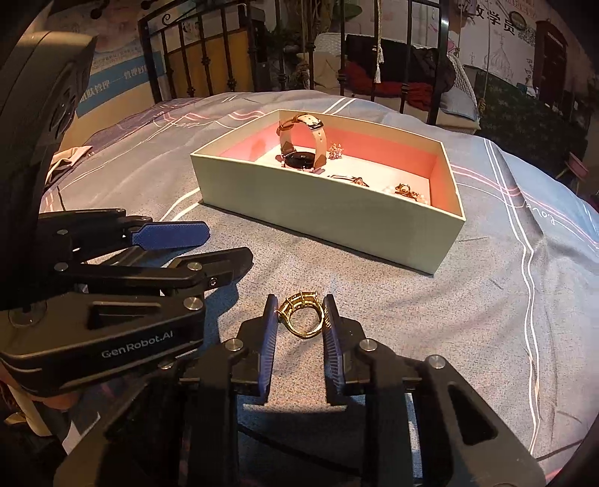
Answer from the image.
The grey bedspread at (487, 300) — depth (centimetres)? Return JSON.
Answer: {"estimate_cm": 11.0}
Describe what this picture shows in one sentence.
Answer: A black gripper holds a gold-coloured ring between its jaws above a bed, with a second gripper at the left and an open box of jewellery and a watch on the bedspread behind.
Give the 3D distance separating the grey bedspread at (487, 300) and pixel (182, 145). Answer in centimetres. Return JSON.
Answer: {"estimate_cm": 39.4}
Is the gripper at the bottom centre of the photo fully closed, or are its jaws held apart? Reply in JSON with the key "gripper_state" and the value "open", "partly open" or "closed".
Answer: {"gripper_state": "partly open"}
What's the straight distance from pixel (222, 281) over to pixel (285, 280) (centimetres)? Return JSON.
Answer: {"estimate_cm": 4.0}
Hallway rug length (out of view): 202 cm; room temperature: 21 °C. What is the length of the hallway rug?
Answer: The hallway rug is 202 cm long.
